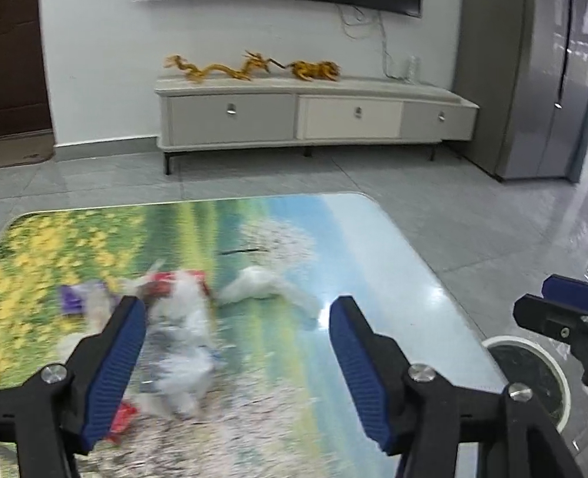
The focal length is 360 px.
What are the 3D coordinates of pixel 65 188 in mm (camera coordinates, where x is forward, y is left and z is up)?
(1413, 1042, 216)

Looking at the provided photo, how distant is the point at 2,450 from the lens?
0.609ft

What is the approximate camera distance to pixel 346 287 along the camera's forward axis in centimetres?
41.1

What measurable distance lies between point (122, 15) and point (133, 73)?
0.31 meters

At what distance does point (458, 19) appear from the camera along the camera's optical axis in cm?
184.8

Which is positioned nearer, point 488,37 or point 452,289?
point 452,289

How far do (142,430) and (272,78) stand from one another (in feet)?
5.54

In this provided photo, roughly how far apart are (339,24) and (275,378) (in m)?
1.88

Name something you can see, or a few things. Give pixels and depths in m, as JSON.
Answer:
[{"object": "worktop", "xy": [391, 258], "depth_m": 0.459}]

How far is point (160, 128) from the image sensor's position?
1.46m

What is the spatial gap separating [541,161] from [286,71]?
1.72m

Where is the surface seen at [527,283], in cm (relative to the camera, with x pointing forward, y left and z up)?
(116.6, -89.6, -18.7)

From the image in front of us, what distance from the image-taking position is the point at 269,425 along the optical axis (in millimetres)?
266

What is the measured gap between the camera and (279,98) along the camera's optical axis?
5.085 feet

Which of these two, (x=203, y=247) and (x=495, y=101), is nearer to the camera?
(x=203, y=247)

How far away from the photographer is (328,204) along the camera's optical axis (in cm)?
55.5

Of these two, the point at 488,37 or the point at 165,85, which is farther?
the point at 488,37

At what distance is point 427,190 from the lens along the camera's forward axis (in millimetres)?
1711
